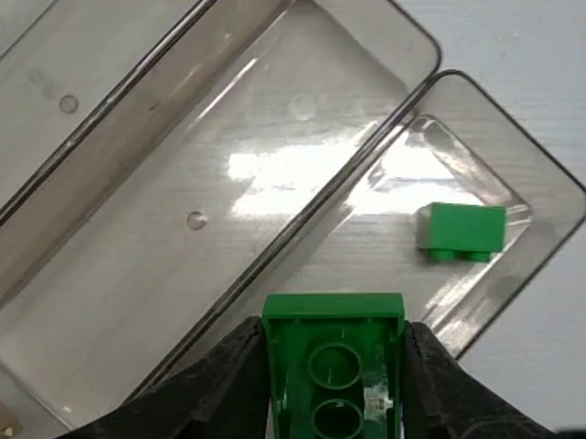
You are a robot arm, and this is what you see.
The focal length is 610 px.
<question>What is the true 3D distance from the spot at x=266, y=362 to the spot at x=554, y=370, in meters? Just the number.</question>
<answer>0.192</answer>
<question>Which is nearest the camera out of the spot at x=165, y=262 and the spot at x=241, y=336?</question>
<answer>spot at x=241, y=336</answer>
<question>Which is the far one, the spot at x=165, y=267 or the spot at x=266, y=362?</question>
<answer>spot at x=165, y=267</answer>
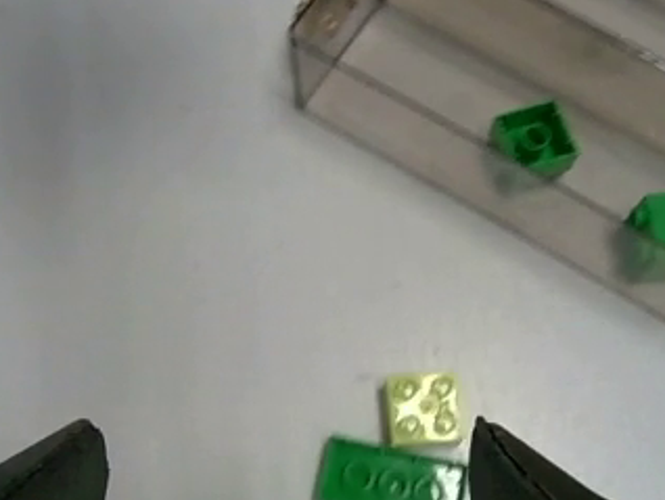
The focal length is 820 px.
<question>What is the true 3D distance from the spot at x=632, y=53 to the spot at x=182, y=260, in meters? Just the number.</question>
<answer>0.233</answer>
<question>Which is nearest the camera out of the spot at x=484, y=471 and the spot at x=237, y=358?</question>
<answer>spot at x=484, y=471</answer>
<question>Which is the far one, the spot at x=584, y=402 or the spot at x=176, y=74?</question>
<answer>spot at x=176, y=74</answer>
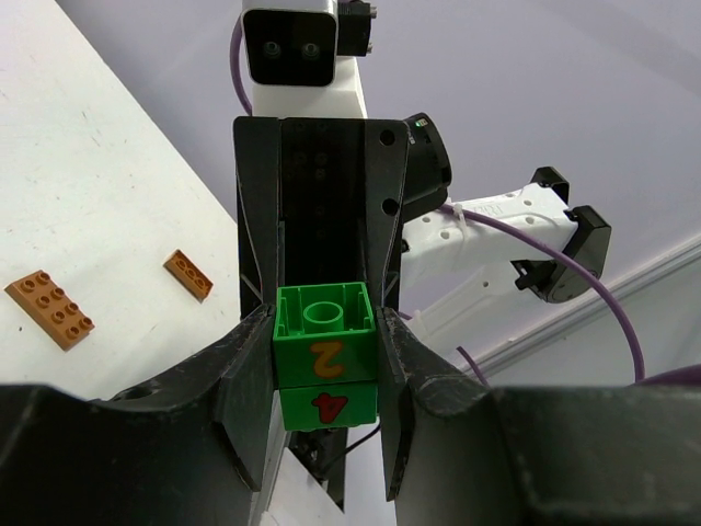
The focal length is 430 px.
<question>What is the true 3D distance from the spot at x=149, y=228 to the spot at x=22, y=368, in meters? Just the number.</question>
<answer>0.256</answer>
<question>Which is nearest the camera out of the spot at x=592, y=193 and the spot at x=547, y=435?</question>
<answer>spot at x=547, y=435</answer>
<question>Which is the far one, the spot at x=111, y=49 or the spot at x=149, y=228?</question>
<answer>spot at x=111, y=49</answer>
